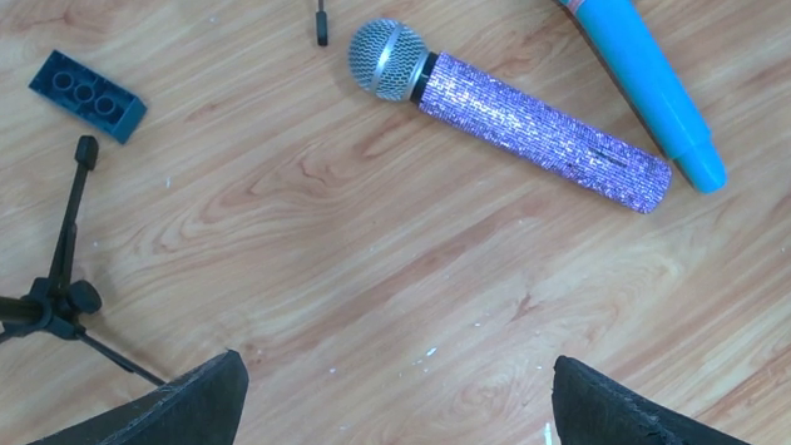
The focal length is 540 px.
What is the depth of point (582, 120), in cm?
40.9
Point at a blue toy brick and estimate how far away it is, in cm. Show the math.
Pixel: (97, 100)
Edge pixels: (76, 116), (101, 75)
Span in pixels = √((101 - 76)² + (116 - 75)²) = 48 px
True span ≈ 3.2 cm
Distance = focal length · true span / span in pixels = 540 · 3.2 / 48 = 36.0 cm
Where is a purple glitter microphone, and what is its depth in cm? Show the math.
Pixel: (400, 72)
Edge pixels: (352, 40), (659, 201)
Span in pixels = √((659 - 352)² + (201 - 40)²) = 347 px
True span ≈ 23.6 cm
Distance = focal length · true span / span in pixels = 540 · 23.6 / 347 = 36.7 cm
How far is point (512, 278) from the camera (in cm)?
39.3
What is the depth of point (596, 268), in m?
0.399
